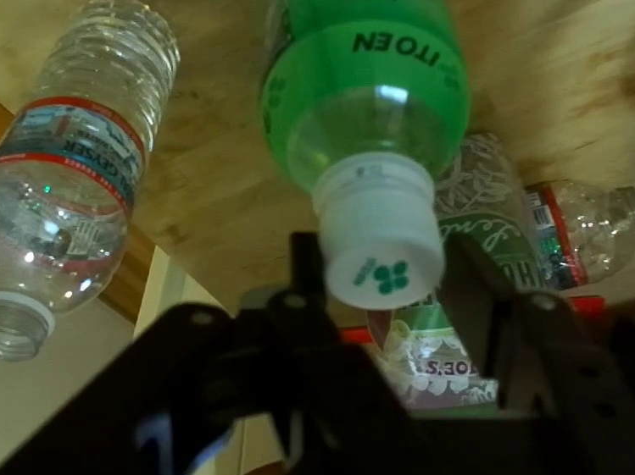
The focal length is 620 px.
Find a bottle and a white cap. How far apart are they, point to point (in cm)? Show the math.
Bottle: at (53, 193), depth ≈ 23.2 cm
White cap: at (374, 191), depth ≈ 15.3 cm
Gap across the image ≈ 10.6 cm
Depth gap = 23.2 - 15.3 = 7.9 cm
Total distance = √(gap across the image² + depth gap²) = √(10.6² + 7.9²) = 13.2 cm
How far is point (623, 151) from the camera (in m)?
0.387
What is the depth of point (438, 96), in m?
0.174
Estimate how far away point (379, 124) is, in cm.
16.7
